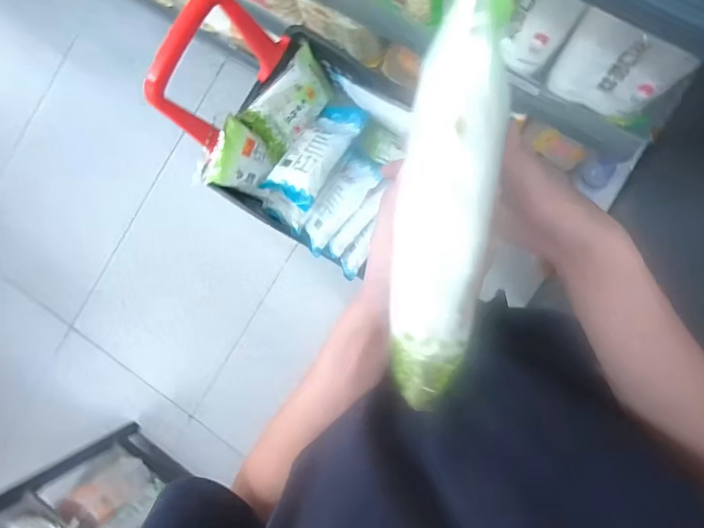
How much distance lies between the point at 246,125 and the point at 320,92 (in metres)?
0.199

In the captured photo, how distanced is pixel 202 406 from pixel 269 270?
2.059 ft

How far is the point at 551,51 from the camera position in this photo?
63.1cm

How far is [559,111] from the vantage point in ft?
2.330

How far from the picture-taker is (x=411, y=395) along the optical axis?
22.6cm

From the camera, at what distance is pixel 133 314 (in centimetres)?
175.8

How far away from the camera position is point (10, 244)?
182.0cm

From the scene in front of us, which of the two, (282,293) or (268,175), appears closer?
(268,175)

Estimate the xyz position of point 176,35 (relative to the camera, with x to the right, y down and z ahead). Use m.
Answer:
(-0.296, -0.385, 0.705)

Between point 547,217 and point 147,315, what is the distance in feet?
5.820

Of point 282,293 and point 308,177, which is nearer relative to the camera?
point 308,177

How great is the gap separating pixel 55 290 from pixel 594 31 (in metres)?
2.325

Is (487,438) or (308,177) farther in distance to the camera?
(308,177)

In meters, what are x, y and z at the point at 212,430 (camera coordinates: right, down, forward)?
(-0.558, 0.666, 1.673)

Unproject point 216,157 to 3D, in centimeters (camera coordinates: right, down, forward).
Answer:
(-28.2, -22.2, 87.4)

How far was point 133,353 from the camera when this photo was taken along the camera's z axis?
1.763 meters

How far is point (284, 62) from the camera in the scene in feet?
2.965

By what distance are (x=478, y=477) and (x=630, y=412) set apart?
0.518ft

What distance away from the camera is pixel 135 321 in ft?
5.765

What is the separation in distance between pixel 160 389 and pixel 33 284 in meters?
0.803

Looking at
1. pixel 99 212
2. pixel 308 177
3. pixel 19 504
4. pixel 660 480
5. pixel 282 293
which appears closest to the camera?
pixel 660 480

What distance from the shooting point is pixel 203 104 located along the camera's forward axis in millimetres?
1568

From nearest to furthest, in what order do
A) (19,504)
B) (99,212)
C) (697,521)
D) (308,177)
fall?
(697,521) < (308,177) < (19,504) < (99,212)
